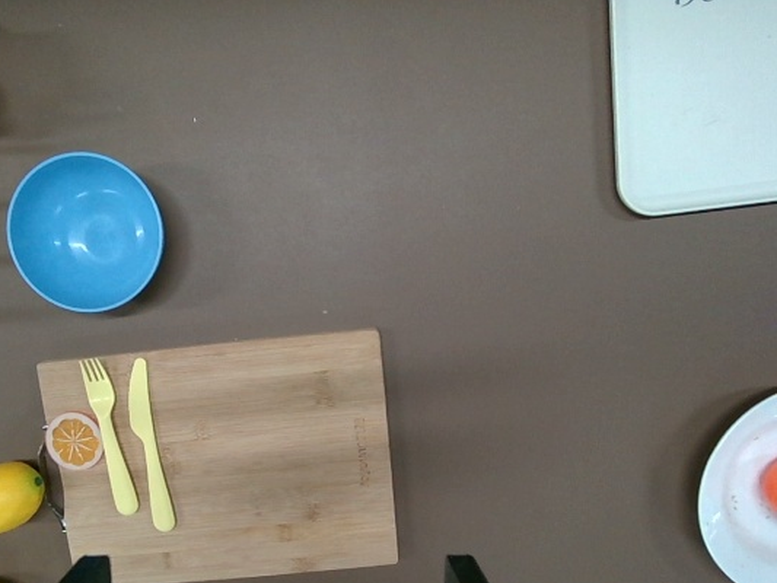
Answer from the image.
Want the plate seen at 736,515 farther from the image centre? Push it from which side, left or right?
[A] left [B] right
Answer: A
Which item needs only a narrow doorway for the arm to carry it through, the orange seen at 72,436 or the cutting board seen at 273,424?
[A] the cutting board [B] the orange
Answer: B
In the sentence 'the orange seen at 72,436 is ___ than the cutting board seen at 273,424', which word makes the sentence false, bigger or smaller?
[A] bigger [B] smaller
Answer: A
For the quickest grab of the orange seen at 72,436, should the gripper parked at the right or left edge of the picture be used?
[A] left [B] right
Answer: A
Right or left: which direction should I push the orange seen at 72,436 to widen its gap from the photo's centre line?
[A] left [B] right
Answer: A
